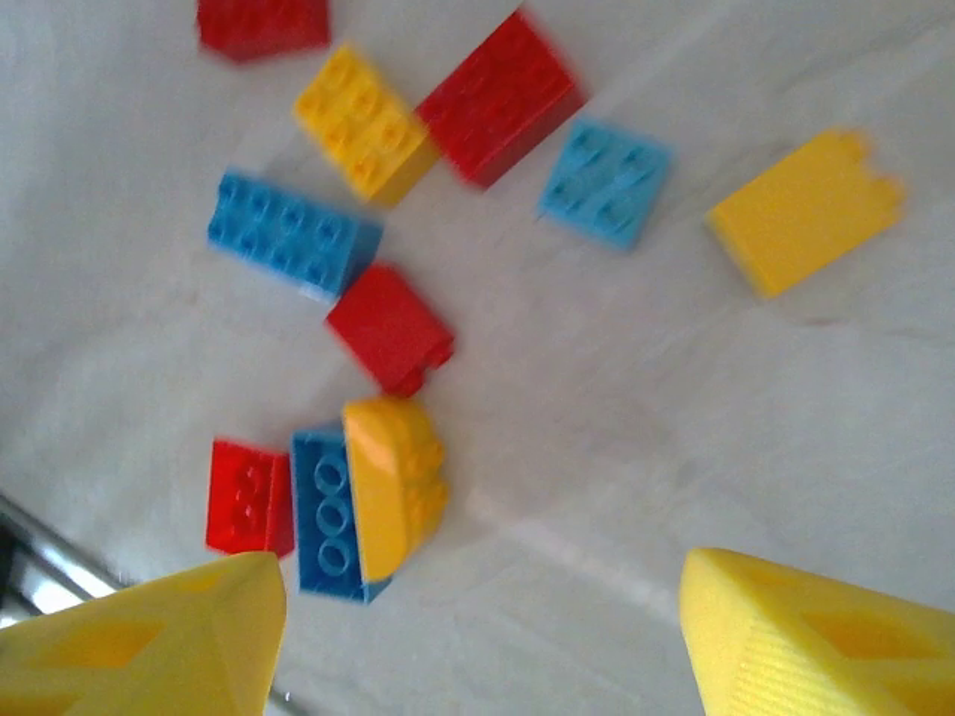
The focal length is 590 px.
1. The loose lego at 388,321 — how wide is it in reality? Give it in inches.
Somewhere near 1.6 in.
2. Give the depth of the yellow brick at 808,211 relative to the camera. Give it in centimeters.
Depth: 16.3 cm.
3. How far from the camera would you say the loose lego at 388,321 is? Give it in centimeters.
Roughly 21.1 cm.
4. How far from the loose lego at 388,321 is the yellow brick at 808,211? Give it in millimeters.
It's about 136 mm.
